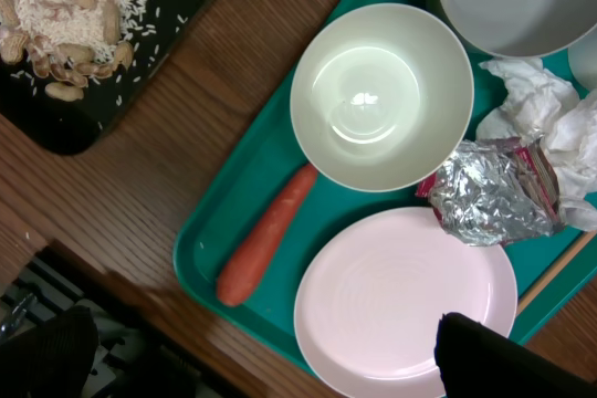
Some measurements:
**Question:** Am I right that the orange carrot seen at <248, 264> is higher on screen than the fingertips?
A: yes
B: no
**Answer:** A

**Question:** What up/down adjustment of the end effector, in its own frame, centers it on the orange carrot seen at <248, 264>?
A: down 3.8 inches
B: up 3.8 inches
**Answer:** A

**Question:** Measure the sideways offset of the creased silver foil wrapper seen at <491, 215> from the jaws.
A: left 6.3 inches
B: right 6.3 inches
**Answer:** B

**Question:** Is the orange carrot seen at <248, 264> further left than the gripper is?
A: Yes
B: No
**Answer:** A

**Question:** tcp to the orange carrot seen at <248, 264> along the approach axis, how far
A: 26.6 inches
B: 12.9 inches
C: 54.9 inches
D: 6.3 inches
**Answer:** D

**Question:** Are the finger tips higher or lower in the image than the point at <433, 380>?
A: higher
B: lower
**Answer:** A

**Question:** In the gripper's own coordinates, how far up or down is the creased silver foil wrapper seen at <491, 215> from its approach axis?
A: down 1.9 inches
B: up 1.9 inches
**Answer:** A

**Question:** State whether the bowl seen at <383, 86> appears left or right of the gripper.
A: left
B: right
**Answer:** B

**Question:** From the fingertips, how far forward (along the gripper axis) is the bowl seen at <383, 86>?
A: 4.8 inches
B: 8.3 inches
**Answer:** B

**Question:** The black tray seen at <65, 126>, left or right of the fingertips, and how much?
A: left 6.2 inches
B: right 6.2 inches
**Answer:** A

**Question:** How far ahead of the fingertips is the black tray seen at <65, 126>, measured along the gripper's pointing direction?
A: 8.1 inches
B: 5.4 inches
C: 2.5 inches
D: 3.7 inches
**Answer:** A

